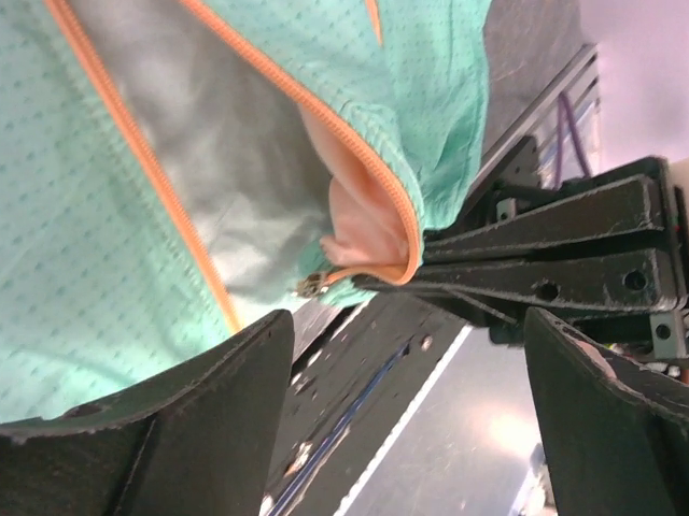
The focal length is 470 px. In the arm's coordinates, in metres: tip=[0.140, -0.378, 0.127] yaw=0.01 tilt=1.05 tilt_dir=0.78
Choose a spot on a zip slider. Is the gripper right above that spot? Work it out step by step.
Zip slider: pixel (312, 287)
Spot straight below the gripper: (216, 264)
Error right in the picture ~ 0.018 m
Error up in the picture ~ -0.006 m
Picture right, in the arm's axes = (cos(yaw), sin(yaw)) = (cos(0.01), sin(0.01)) = (1.000, 0.010)
Picture up, in the arm's axes = (-sin(yaw), cos(yaw)) = (-0.010, 1.000)
Move = error right * picture right + error up * picture up = 0.018 * (1.000, 0.010) + (-0.006) * (-0.010, 1.000) = (0.018, -0.006) m
Goal = tip + move = (0.140, -0.378) + (0.018, -0.006) = (0.158, -0.384) m
Length of the move = sqrt(0.018**2 + (-0.006)**2) = 0.019 m
Lined up (within 0.02 m)? 0.019 < 0.02, so yes
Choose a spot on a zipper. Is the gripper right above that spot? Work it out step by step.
Zipper: pixel (213, 278)
Spot straight below the gripper: (216, 264)
Error right in the picture ~ -0.005 m
Error up in the picture ~ -0.005 m
Picture right, in the arm's axes = (cos(yaw), sin(yaw)) = (cos(0.01), sin(0.01)) = (1.000, 0.010)
Picture up, in the arm's axes = (-sin(yaw), cos(yaw)) = (-0.010, 1.000)
Move = error right * picture right + error up * picture up = -0.005 * (1.000, 0.010) + (-0.005) * (-0.010, 1.000) = (-0.005, -0.005) m
Goal = tip + move = (0.140, -0.378) + (-0.005, -0.005) = (0.135, -0.383) m
Length of the move = sqrt((-0.005)**2 + (-0.005)**2) = 0.007 m
Lined up (within 0.02 m)? 0.007 < 0.02, so yes
